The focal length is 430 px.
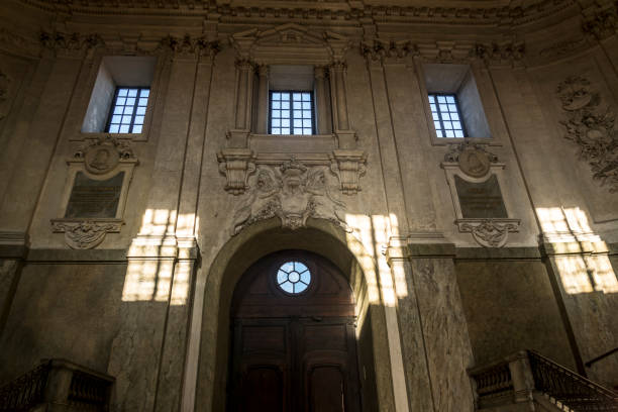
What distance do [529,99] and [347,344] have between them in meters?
6.94

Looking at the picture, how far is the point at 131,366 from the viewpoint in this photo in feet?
21.7

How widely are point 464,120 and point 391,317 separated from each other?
572cm

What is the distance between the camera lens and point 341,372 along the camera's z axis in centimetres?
842

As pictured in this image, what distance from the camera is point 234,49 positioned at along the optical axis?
34.4 feet

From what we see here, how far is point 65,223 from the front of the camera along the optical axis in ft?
26.0

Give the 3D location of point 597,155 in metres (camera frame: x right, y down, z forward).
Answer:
(6.04, -1.07, 9.05)

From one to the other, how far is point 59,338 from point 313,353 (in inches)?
176

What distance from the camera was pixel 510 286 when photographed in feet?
25.7

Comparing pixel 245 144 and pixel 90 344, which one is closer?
pixel 90 344

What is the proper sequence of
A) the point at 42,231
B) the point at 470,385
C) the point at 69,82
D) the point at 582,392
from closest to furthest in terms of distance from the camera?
the point at 582,392 → the point at 470,385 → the point at 42,231 → the point at 69,82

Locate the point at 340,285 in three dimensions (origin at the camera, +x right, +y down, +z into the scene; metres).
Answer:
(0.67, 1.66, 9.06)

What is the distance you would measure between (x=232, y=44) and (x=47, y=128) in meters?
4.53

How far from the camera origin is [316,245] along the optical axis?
29.2 ft

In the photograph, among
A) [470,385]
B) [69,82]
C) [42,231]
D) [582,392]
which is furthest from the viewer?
[69,82]

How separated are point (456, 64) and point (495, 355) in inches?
272

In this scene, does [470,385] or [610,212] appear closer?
[470,385]

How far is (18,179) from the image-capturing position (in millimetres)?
8258

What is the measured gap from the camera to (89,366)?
683 centimetres

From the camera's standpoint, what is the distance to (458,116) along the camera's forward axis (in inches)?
423

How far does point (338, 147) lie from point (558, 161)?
15.3 ft

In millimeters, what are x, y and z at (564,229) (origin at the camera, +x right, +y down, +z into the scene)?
(4880, 452, 8234)
